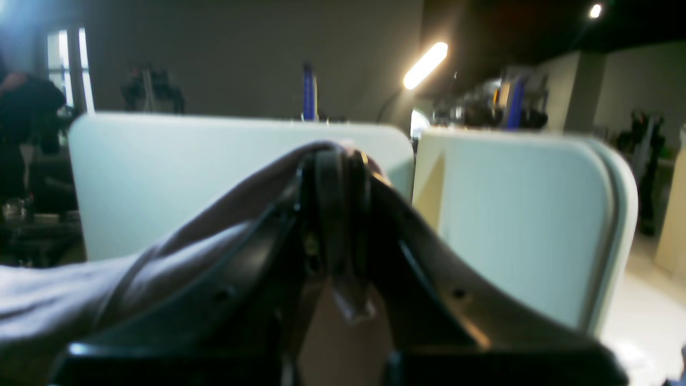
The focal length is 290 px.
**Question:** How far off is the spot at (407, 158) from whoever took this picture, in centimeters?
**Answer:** Roughly 62.7 cm.

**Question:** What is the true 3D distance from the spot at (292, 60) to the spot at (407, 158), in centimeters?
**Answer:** They're about 203.6 cm apart.

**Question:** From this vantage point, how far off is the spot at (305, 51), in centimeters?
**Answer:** It's 232.1 cm away.

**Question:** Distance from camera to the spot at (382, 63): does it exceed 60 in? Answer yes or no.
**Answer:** Yes

